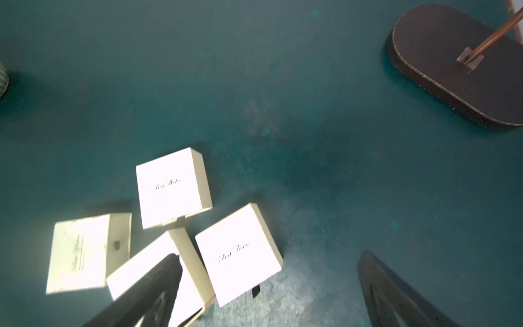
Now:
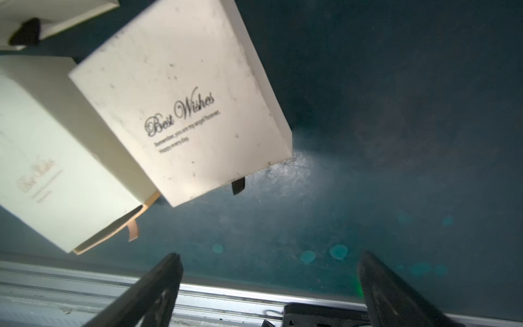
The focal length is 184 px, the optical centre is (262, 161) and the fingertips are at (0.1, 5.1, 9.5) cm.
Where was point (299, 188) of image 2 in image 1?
[292, 301]
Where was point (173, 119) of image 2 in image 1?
[231, 253]
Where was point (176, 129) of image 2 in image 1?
[232, 258]
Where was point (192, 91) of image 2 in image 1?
[240, 243]
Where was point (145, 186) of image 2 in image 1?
[208, 293]
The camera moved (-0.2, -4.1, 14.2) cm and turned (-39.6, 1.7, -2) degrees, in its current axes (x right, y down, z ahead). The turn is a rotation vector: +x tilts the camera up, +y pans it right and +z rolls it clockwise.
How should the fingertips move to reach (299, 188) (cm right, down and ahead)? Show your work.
Same point in image 1: (292, 301)
Lens distortion: small, but non-square pixels can throw off triangulation
Depth: about 14.3 cm
Right of the camera = (x - centre x) * depth / focal length = (299 - 262) * 14.3 / 184 = 2.9 cm
Down from the camera = (y - centre y) * depth / focal length = (188 - 161) * 14.3 / 184 = 2.1 cm
Offset = (right, down, depth) - fingertips = (2.9, 2.1, 14.3) - (0.1, 5.1, 9.5) = (2.8, -3.0, 4.8) cm
Is that point where the fingertips would close? no
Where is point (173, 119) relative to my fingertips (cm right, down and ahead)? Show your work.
Same point in image 1: (231, 253)
Lens distortion: small
With the camera's turn undone = (231, 253) rotated by (39.6, -1.7, 2) degrees = (227, 117)
Parallax in x = 227 - 173 = 54 px
Pixels from centre = 227 - 262 = -35 px
Depth = (focal length * move right - pixels from centre * move ahead) / parallax = (184 * (-0.2) - (-35) * 14.2) / 54 = (-36.8 - (-497)) / 54 = 460.2 / 54 = 8.5 cm
Right of the camera = (x - centre x) * depth / focal length = (173 - 262) * 8.5 / 184 = -4.1 cm
Down from the camera = (y - centre y) * depth / focal length = (119 - 161) * 8.5 / 184 = -1.9 cm
Offset = (right, down, depth) - fingertips = (-4.1, -1.9, 8.5) - (0.1, 5.1, 9.5) = (-4.2, -7.0, -1.0) cm
Is that point where the fingertips would close? no
